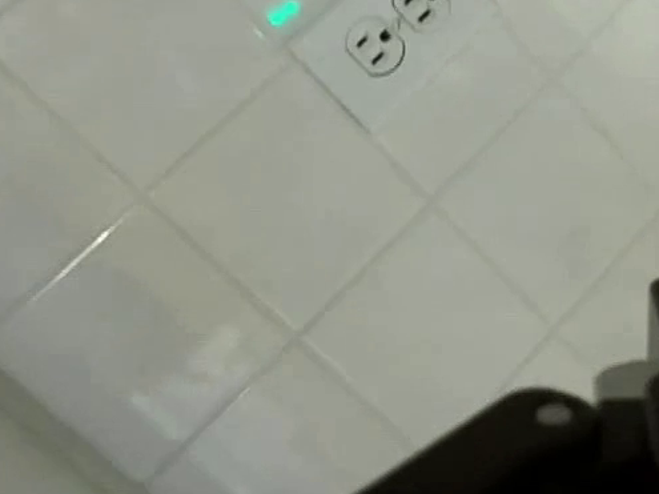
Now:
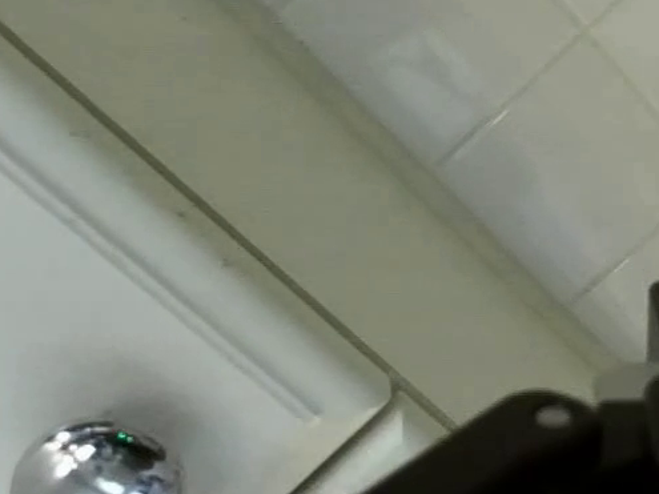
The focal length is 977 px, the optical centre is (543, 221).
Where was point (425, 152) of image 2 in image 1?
out of view
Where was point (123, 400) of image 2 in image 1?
out of view
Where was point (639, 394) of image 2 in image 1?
on the gripper
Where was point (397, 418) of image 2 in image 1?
out of view
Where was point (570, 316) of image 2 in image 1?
out of view
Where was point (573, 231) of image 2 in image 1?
out of view
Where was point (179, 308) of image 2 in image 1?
out of view
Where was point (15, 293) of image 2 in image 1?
out of view
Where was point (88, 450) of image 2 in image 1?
out of view
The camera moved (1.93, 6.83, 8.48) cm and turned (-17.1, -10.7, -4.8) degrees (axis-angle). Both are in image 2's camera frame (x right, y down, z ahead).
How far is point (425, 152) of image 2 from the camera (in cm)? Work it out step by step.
Match in image 1: out of view, so can't triangulate
Estimated depth ≈ 51.9 cm
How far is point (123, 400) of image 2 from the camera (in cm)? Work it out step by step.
Match in image 1: out of view, so can't triangulate
Estimated depth ≈ 19.6 cm
